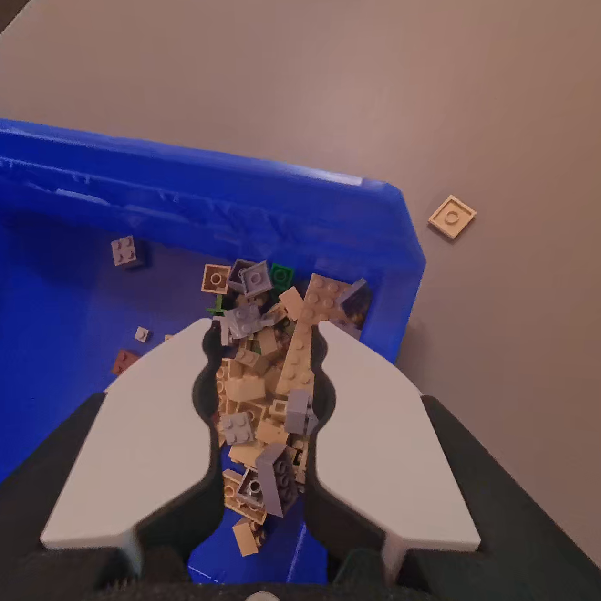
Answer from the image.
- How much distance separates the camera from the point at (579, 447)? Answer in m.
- About 0.181 m
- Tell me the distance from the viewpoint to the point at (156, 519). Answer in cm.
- About 5.8 cm
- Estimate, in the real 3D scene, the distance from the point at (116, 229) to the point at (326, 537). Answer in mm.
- About 230 mm
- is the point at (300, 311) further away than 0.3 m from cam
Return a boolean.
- False
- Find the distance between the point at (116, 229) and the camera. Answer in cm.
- About 24.2 cm
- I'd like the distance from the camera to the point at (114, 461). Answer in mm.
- About 68 mm
